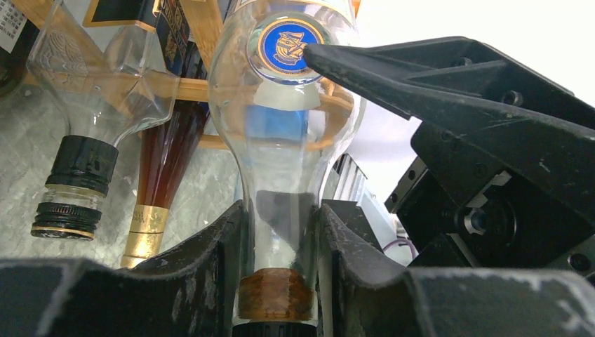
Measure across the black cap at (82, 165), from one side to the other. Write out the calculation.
Actual size ≈ 2.7 cm
Edge pixels: (77, 186), (89, 138)
Apparent size = √((89 - 77)² + (186 - 138)²) = 49 px
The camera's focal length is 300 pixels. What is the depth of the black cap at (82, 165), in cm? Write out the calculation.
Distance = focal length · actual size / apparent size = 300 · 2.7 / 49 = 16.5 cm
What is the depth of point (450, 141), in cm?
14.5
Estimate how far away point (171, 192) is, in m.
0.283
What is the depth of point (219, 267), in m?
0.083
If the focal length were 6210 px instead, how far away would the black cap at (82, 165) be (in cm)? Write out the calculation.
Distance = focal length · actual size / apparent size = 6210 · 2.7 / 49 = 342.2 cm
